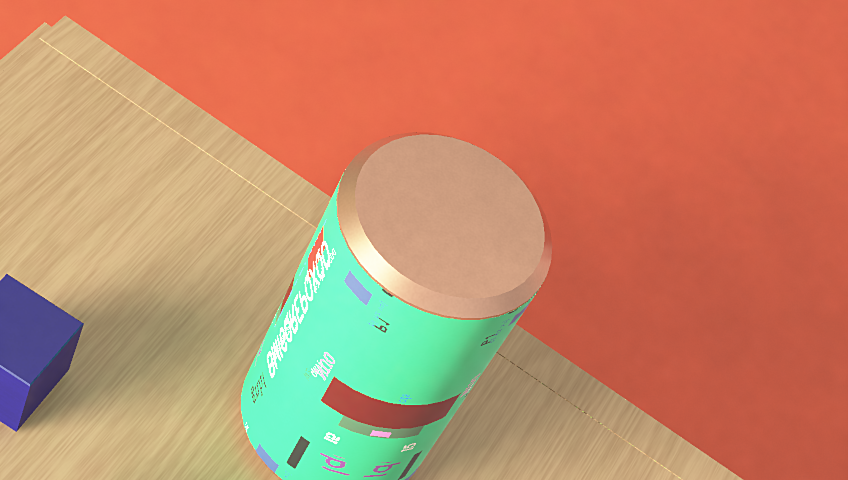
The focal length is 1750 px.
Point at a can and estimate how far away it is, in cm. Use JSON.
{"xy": [394, 310], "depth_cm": 49.1}
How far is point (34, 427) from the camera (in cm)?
56.0
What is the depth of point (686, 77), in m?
1.147
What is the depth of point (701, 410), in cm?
98.9
